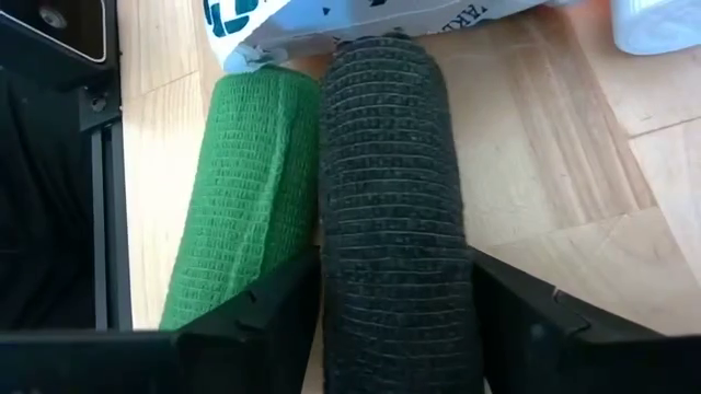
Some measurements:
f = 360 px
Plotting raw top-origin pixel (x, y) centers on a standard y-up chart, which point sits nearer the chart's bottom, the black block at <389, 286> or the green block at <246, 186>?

the green block

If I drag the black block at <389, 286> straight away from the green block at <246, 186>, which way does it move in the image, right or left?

right

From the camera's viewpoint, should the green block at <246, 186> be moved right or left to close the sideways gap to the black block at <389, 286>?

right

